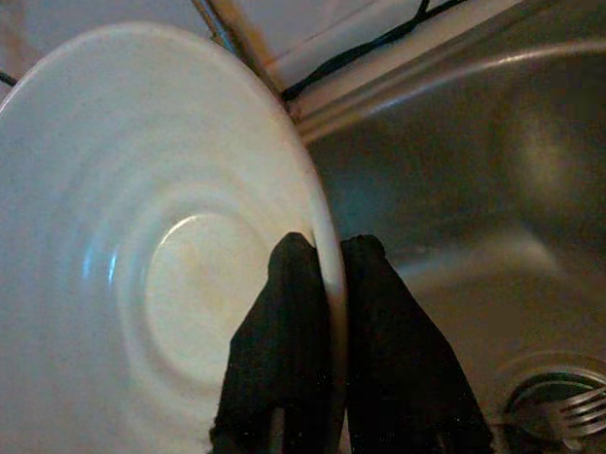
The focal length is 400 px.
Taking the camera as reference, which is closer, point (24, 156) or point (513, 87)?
point (24, 156)

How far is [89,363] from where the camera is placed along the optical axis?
0.513 feet

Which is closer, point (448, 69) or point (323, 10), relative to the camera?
point (448, 69)

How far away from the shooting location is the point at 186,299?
147mm

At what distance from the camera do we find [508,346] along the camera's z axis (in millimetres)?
303

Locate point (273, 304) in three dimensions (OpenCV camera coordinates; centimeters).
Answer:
(-0.5, 1.4, 6.8)

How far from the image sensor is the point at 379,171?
312mm

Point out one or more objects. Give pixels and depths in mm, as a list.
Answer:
- round drain (535,398): 284 mm

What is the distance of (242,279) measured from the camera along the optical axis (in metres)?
0.134

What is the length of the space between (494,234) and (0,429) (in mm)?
334

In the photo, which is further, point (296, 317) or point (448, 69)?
point (448, 69)

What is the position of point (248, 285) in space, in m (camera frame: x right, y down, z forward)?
(-0.019, 0.020, 0.132)

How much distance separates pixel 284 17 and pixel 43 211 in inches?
10.81

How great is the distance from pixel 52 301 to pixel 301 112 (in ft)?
0.813

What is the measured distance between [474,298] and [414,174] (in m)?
0.120

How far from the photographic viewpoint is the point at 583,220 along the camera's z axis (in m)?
0.269

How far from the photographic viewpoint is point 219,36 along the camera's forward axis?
301mm

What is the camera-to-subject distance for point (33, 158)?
0.469 feet
